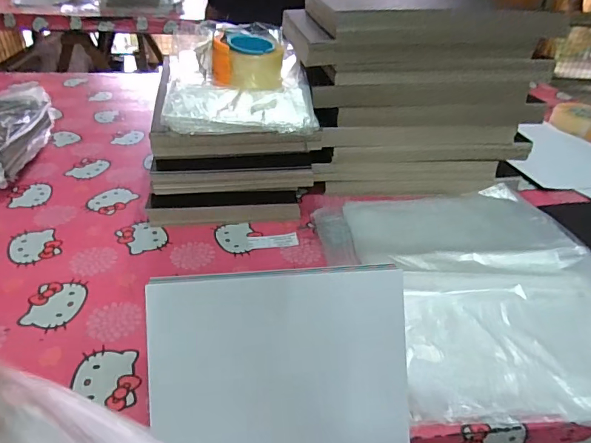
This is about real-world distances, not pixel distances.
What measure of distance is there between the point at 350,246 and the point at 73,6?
7.185 ft

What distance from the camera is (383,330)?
0.431m

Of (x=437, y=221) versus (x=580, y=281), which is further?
(x=437, y=221)

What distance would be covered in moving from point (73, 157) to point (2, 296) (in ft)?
1.311

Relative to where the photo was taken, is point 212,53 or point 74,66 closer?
point 212,53

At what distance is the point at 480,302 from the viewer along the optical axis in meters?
0.597

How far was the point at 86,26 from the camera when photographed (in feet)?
6.551

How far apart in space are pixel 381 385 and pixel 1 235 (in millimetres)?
614

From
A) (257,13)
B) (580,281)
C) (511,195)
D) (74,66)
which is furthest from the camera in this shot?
(74,66)

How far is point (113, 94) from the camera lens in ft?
3.832

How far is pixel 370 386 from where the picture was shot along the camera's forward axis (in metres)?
0.424

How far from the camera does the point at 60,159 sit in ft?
2.850

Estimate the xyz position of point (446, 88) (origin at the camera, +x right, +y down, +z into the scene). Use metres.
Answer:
(0.262, -0.232, 0.736)

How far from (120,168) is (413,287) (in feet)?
1.987

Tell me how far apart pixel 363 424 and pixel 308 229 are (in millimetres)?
354

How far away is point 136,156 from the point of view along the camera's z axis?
0.878 metres

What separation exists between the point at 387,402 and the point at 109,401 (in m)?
0.294

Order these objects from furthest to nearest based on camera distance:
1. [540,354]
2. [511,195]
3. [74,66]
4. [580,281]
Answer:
[74,66] → [511,195] → [580,281] → [540,354]

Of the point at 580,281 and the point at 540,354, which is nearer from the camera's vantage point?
the point at 540,354

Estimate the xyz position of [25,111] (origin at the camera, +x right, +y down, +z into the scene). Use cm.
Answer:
(-54.8, -22.3, 82.9)

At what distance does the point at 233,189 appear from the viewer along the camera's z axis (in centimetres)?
71.7

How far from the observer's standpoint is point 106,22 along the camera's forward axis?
6.740 ft

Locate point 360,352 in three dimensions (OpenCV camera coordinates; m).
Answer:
(0.064, 0.130, 0.428)
